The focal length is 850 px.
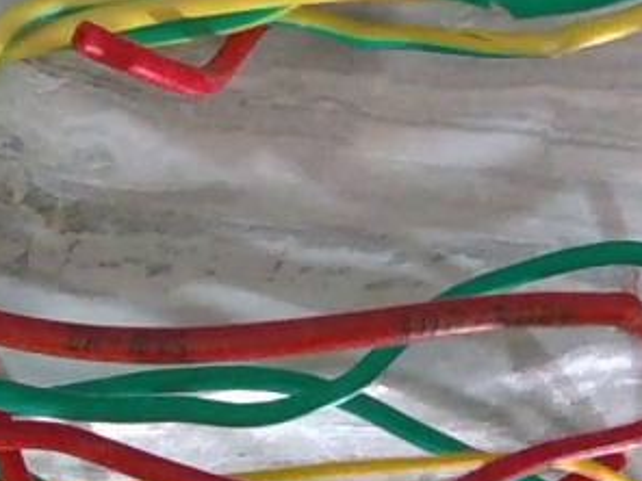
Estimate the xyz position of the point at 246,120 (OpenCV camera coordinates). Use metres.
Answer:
(-0.009, -0.014, 0.101)

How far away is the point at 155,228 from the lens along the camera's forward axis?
104mm

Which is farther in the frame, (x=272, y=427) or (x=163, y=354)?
(x=272, y=427)

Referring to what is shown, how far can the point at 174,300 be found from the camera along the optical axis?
0.107m

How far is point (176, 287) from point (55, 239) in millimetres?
16

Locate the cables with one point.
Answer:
(224,341)

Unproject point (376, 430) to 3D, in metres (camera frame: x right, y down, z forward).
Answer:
(0.007, 0.025, 0.118)

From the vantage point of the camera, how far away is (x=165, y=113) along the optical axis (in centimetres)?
9.9

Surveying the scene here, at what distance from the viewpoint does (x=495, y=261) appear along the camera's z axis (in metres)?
0.112

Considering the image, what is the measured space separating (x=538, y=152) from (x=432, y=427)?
40mm

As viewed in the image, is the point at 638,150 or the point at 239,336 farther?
the point at 638,150

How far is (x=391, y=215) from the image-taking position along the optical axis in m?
0.108

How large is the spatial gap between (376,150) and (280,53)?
0.017 m

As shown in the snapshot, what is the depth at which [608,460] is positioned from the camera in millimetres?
125

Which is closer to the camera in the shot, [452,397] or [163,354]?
[163,354]

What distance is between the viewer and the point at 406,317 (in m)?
0.090

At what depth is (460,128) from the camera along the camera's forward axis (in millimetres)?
106
